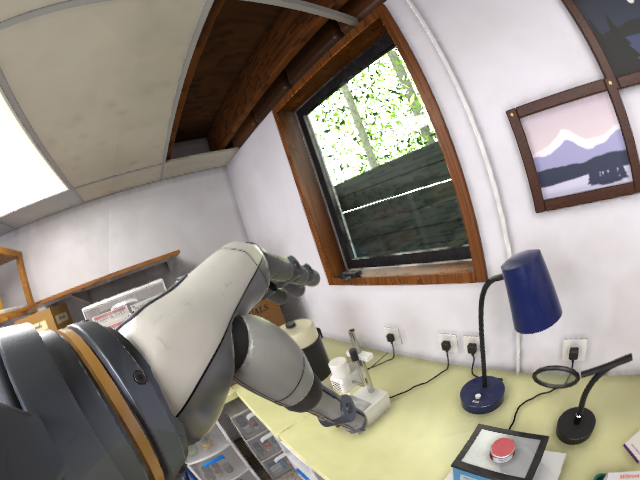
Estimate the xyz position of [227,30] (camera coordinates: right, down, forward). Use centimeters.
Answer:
(-40.3, -91.2, 87.4)

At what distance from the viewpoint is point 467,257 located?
0.856 metres

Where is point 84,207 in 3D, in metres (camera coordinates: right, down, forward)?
(-1.615, -0.223, 1.338)

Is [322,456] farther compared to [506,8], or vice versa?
[322,456]

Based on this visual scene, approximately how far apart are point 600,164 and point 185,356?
2.584 feet

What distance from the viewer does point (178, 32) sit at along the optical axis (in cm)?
53.1

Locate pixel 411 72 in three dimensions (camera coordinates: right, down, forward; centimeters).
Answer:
(28.0, -51.3, 68.1)

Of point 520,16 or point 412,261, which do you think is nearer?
point 520,16

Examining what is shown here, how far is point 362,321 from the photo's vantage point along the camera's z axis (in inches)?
49.56

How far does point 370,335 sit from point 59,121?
162.2cm

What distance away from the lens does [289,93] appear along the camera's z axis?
1.144 m

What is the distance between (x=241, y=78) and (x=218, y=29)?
419 mm

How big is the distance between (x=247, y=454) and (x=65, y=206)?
2.172 meters

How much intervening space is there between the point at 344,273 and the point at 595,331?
1036 mm

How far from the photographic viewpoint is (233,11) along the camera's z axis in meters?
0.770

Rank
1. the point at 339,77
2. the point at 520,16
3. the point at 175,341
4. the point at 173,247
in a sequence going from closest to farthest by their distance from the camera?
1. the point at 175,341
2. the point at 520,16
3. the point at 339,77
4. the point at 173,247

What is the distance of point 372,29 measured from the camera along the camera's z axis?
74.1cm

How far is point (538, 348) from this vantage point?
602mm

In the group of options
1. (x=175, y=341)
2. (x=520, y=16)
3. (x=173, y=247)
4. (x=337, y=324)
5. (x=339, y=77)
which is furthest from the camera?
(x=173, y=247)

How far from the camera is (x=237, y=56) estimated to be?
109.3 centimetres

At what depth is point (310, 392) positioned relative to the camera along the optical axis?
10.7 centimetres

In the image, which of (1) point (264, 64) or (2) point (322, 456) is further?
(1) point (264, 64)

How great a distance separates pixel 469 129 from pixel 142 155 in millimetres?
1500
